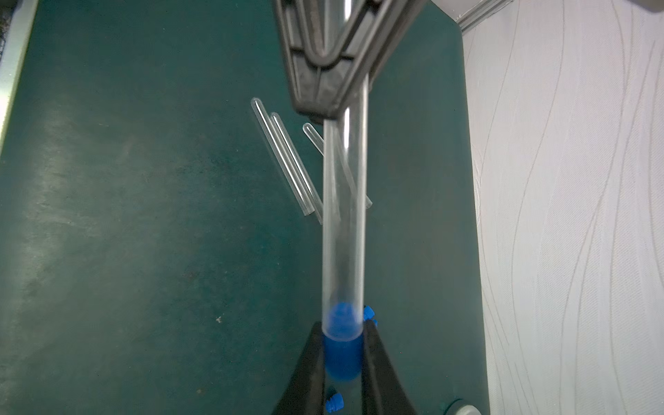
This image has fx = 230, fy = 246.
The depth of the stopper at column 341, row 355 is 9 centimeters.
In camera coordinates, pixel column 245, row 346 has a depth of 26 centimeters.
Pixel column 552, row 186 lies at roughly 47 centimeters from the camera.
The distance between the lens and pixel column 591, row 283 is 42 centimeters.
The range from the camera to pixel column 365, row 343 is 8 centimeters.
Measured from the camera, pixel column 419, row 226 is 46 centimeters away.
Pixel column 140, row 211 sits 22 centimeters from the camera.
